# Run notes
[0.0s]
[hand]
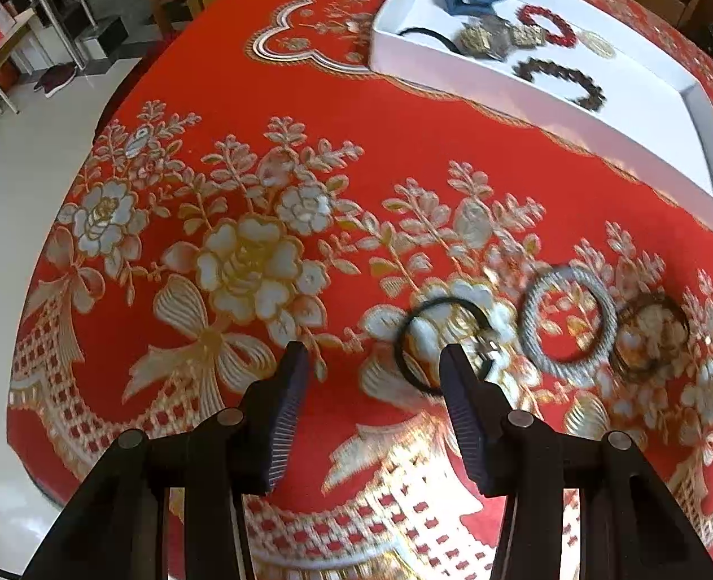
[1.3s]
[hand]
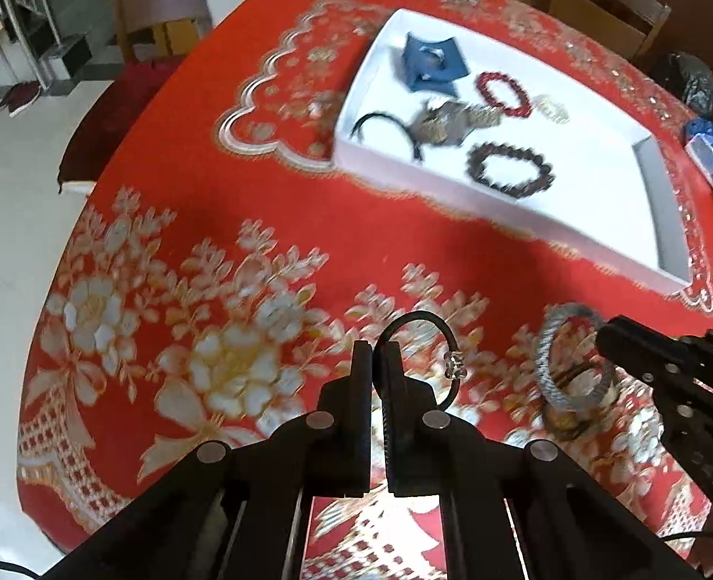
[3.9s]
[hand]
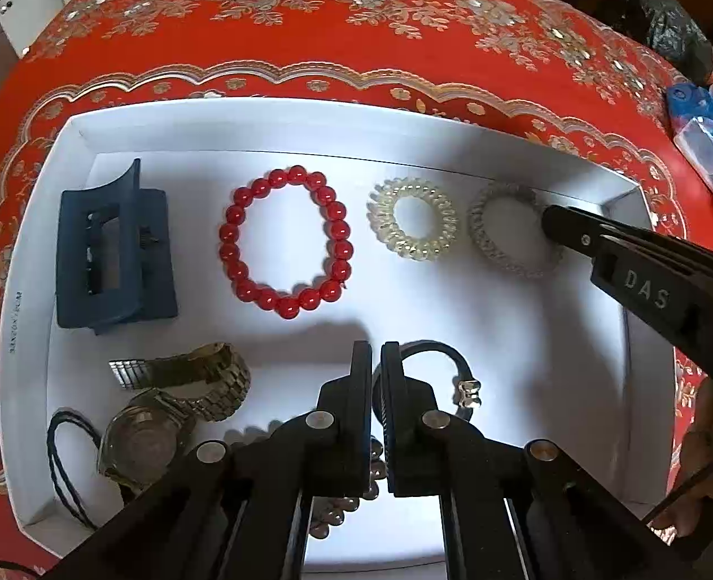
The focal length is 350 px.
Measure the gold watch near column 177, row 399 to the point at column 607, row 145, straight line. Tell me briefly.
It's about 0.328 m.

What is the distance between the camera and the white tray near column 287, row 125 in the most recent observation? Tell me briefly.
It's 0.144 m away.

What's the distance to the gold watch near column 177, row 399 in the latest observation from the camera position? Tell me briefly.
Approximately 0.111 m.

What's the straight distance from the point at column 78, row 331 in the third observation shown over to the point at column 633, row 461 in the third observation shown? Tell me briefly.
About 0.315 m apart.

